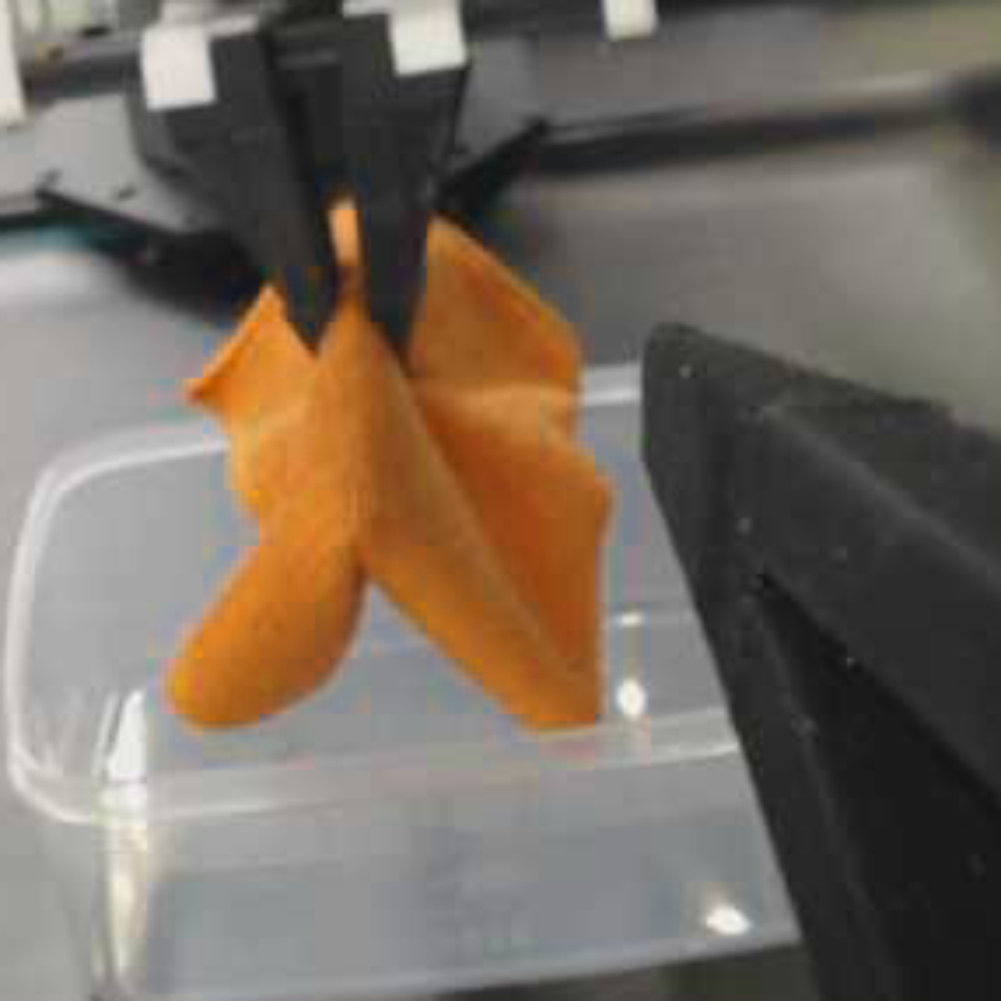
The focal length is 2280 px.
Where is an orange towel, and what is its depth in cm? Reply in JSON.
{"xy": [435, 477], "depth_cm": 41.5}
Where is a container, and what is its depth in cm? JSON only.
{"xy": [386, 841], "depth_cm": 46.1}
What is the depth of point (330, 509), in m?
0.406
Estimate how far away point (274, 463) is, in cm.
42.6
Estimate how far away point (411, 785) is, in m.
0.450
